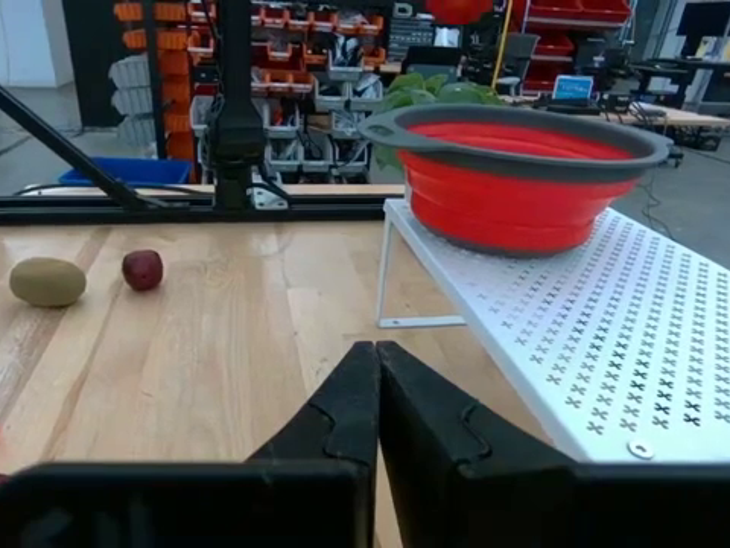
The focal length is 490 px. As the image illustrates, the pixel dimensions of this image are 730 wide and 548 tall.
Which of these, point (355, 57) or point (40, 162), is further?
point (40, 162)

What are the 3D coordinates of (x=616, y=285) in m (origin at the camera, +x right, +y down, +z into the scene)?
(0.167, 0.008, 0.341)

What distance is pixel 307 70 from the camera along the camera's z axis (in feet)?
7.52

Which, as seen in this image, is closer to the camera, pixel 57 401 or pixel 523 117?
pixel 57 401

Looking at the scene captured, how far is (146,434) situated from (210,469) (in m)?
0.37

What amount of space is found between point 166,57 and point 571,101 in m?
2.13

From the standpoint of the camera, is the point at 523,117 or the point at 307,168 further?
the point at 307,168

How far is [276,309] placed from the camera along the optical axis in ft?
1.74

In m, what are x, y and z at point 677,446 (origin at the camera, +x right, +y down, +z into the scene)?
(0.127, 0.071, 0.209)

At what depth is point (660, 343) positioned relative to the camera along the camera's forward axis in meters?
0.28

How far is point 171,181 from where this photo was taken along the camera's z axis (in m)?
2.37

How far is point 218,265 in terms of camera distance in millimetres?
613

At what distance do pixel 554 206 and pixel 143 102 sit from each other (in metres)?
2.78

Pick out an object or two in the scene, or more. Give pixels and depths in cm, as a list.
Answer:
- red bowl [520, 168]: 30.3 cm

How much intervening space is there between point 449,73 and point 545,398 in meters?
2.35

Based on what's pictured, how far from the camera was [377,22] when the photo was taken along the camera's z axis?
222.6cm

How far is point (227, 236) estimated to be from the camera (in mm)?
692

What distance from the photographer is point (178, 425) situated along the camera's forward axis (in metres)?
0.37
